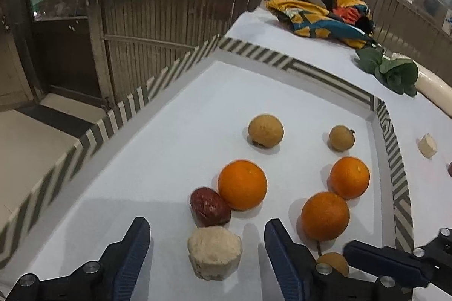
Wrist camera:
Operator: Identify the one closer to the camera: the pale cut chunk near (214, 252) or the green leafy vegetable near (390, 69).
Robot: pale cut chunk
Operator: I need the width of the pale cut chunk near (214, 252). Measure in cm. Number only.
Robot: 2.7
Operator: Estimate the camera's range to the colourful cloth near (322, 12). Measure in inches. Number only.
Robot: 15.3
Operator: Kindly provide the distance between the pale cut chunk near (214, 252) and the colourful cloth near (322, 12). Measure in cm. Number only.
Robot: 54.5
